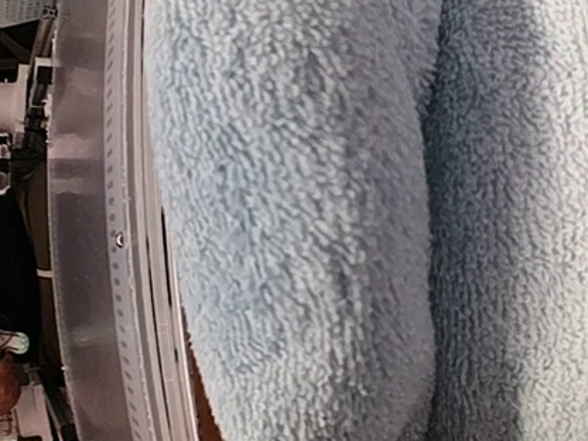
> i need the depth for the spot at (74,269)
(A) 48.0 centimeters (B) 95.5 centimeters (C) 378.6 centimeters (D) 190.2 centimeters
(A) 48.0 centimeters
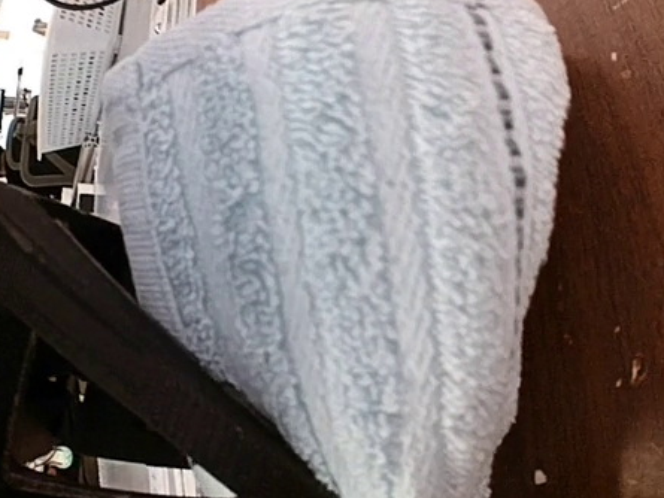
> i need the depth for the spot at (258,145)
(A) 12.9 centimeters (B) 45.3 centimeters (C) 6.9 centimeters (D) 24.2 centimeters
(C) 6.9 centimeters
